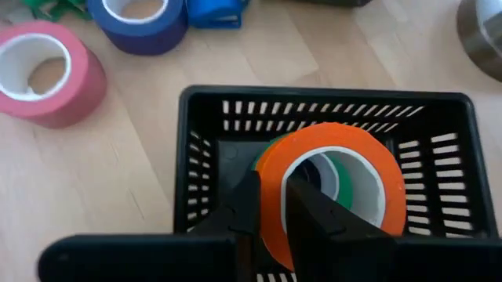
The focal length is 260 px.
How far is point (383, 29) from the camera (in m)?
0.20
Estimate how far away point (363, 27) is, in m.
0.20
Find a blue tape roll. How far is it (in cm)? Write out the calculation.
Position in the image: (149, 35)
Edge pixels: (100, 27), (187, 27)
Size in pixels = 187 - 100 = 87 px
Real size ≈ 5.4 cm
Depth = focal length · real size / size in pixels = 260 · 5.4 / 87 = 16.1 cm
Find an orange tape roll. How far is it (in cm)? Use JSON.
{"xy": [337, 140], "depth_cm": 10.7}
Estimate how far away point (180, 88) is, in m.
0.18
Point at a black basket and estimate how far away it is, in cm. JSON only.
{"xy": [420, 122], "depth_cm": 15.5}
